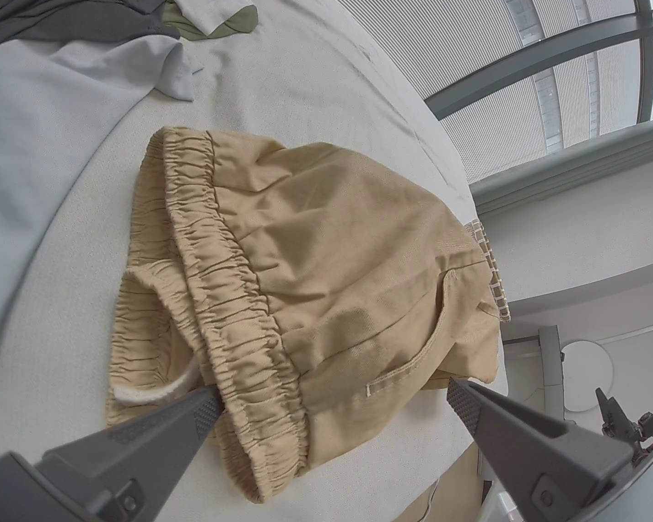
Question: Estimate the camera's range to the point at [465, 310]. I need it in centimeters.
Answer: It's about 18.8 cm away.

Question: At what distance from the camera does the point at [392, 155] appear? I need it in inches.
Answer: The point at [392, 155] sits about 16.3 in away.

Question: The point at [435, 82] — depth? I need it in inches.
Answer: That's 42.3 in.

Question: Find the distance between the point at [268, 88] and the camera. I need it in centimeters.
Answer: Roughly 22.6 cm.

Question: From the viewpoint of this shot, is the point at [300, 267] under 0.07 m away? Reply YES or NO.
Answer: NO

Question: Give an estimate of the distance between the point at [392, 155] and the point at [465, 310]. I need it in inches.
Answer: Close to 13.1 in.

